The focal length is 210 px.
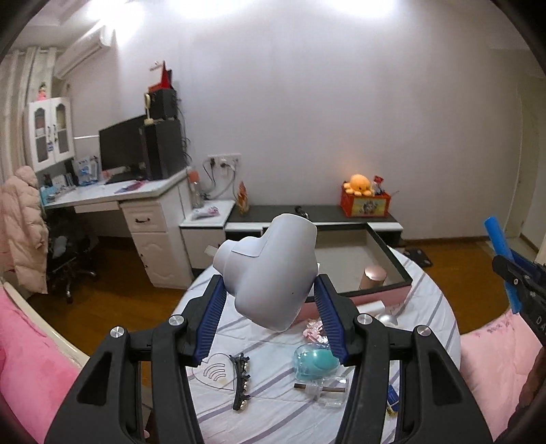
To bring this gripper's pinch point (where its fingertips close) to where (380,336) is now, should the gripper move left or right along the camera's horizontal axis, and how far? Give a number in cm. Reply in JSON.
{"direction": "right", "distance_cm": 4.1}

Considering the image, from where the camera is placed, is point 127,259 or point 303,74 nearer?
point 303,74

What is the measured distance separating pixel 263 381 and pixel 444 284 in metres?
1.703

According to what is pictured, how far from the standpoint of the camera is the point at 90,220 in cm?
180.3

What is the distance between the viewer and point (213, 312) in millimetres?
87

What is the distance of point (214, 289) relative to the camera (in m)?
0.095

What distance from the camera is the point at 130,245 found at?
1.854 m

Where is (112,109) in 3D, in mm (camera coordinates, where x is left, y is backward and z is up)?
(1352, -1240, 1000)

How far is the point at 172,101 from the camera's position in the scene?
111.4cm

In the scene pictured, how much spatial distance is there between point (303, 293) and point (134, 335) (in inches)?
3.12

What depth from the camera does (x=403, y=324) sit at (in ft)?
0.954

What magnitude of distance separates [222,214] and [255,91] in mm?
877

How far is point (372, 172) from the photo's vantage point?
56.22 inches

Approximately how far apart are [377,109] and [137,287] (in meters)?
2.227

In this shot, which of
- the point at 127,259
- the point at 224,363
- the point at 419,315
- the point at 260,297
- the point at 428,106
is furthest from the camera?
the point at 127,259

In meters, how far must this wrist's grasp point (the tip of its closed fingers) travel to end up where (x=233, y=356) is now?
0.224

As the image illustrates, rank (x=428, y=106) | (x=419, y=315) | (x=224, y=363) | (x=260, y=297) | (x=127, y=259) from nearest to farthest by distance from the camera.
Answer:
1. (x=260, y=297)
2. (x=224, y=363)
3. (x=419, y=315)
4. (x=428, y=106)
5. (x=127, y=259)

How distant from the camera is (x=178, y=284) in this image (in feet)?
4.353

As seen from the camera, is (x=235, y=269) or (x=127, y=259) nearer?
(x=235, y=269)

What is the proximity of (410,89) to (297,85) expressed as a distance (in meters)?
0.905

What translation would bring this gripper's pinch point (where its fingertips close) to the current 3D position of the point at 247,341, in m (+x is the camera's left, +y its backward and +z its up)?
(0.033, -0.170, -0.152)

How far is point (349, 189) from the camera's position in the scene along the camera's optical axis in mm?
1323

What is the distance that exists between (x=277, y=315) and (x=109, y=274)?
1.993 m

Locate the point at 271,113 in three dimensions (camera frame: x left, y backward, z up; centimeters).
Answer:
(-2.2, -128.8, 75.1)

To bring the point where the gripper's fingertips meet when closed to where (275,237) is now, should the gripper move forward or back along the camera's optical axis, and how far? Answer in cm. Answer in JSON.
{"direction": "back", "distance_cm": 3.0}

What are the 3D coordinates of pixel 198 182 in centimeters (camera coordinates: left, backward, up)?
(49.9, -142.9, 30.2)

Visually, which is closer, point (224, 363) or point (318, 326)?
point (224, 363)
